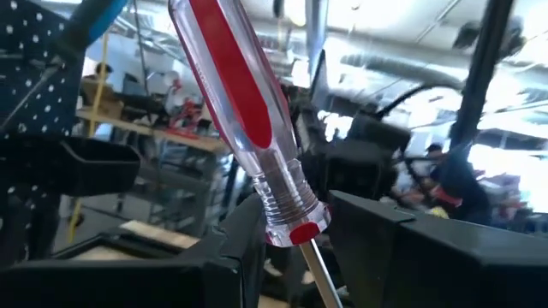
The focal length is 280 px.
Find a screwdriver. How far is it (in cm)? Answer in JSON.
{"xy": [238, 84], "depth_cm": 9.3}
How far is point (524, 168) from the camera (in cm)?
386.0
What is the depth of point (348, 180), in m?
0.243
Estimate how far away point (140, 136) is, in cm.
247.3
